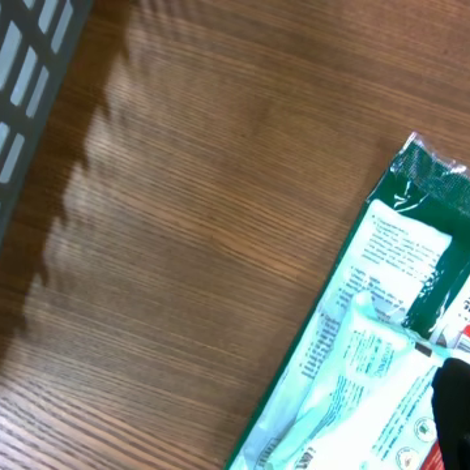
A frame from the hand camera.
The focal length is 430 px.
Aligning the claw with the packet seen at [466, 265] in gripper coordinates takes 15.2 cm right and 5.5 cm down.
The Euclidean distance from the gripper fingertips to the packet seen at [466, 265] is 22.0 cm.
